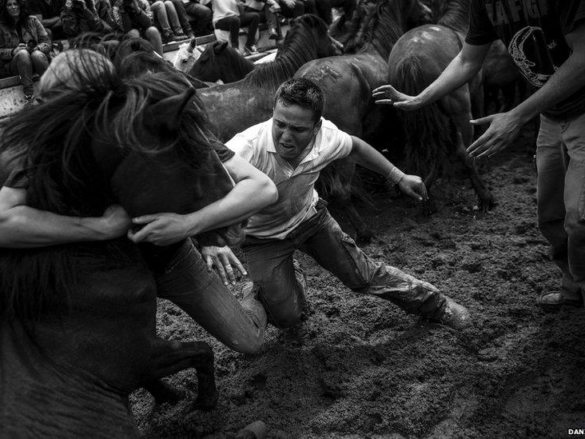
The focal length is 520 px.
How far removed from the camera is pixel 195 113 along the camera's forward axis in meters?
1.89

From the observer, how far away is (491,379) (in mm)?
2775

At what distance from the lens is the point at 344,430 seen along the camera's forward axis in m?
2.63

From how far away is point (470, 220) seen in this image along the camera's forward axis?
4779mm

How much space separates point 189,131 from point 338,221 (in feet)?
11.7

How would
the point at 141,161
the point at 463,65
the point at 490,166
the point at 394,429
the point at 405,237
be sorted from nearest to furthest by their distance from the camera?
the point at 141,161 → the point at 394,429 → the point at 463,65 → the point at 405,237 → the point at 490,166

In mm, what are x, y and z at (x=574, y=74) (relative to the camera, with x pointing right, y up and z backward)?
(1189, 613, -2302)

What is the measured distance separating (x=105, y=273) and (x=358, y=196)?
3.84 m

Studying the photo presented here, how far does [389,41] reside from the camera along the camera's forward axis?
5992 mm

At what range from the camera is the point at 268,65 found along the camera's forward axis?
5.43 metres

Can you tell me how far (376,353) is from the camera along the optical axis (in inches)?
123

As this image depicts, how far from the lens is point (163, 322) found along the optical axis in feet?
12.3

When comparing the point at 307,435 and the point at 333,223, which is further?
the point at 333,223

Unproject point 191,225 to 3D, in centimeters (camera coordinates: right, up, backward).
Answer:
(-37, -2, -187)

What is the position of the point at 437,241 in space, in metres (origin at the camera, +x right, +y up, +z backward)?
(1.22, -0.19, -4.49)

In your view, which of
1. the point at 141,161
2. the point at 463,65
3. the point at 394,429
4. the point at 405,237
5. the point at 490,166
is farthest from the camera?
the point at 490,166

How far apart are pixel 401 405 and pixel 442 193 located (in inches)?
123

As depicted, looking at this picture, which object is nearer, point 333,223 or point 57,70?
point 57,70

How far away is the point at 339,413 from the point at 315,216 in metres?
1.09

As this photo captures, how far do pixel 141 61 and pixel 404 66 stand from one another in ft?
11.3

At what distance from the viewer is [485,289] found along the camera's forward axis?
11.8 ft

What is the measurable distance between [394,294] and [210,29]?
9370mm

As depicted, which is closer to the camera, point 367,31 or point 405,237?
point 405,237
